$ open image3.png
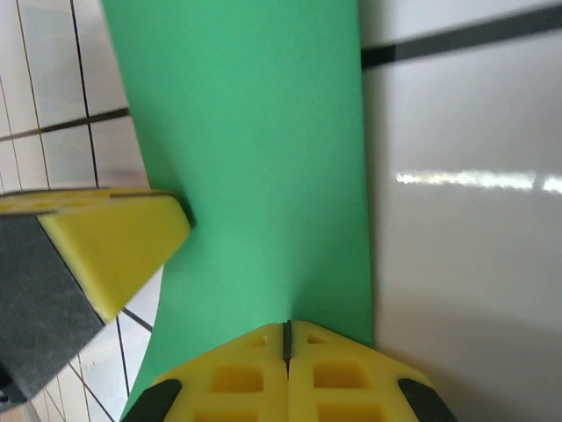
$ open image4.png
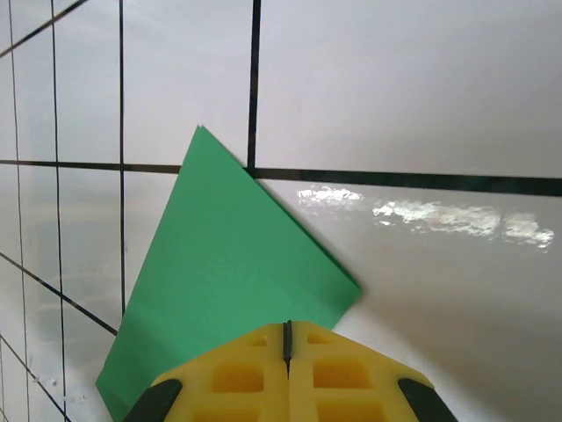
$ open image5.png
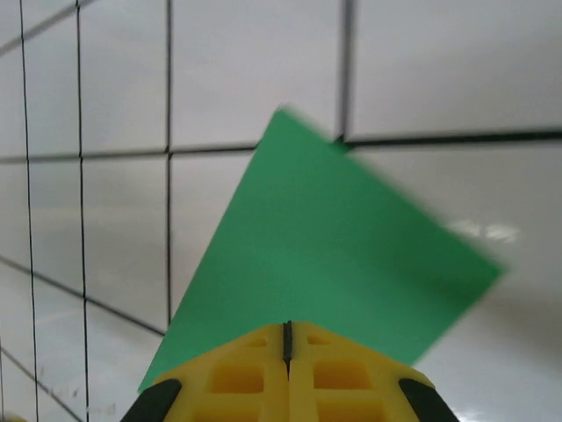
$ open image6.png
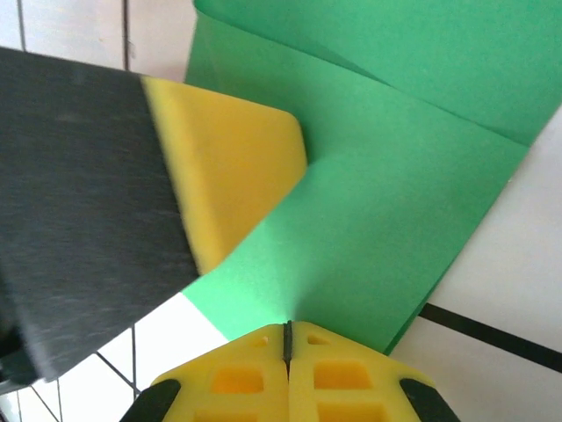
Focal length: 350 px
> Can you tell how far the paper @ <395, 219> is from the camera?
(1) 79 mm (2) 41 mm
(1) 79 mm
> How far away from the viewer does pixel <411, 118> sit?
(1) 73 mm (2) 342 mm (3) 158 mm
(1) 73 mm
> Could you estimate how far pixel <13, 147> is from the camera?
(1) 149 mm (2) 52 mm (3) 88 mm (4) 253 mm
(2) 52 mm
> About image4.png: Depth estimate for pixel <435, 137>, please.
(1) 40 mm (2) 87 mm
(2) 87 mm
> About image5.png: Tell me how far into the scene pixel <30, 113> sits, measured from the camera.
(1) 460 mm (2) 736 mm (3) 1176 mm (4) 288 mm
(4) 288 mm
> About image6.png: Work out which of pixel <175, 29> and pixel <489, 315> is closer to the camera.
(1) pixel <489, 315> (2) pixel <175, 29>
(1) pixel <489, 315>
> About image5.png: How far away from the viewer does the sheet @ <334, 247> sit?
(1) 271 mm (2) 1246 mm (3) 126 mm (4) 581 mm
(3) 126 mm
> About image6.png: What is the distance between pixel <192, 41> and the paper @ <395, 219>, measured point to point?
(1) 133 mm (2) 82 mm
(2) 82 mm
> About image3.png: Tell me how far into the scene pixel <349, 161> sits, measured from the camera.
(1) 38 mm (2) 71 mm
(2) 71 mm
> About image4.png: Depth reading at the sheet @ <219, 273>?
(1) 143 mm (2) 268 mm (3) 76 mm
(1) 143 mm
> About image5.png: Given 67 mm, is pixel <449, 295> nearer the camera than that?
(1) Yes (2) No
(2) No
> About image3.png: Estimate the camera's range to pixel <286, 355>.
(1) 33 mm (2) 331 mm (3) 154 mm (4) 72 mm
(4) 72 mm
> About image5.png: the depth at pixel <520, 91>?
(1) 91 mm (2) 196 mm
(1) 91 mm
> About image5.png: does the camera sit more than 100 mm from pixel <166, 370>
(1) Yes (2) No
(1) Yes
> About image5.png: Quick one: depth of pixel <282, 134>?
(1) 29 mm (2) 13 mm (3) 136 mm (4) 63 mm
(3) 136 mm
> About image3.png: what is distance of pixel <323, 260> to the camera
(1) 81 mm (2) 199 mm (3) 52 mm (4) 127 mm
(1) 81 mm
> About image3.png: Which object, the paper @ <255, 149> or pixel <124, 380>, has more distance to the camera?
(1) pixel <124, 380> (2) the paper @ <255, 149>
(1) pixel <124, 380>
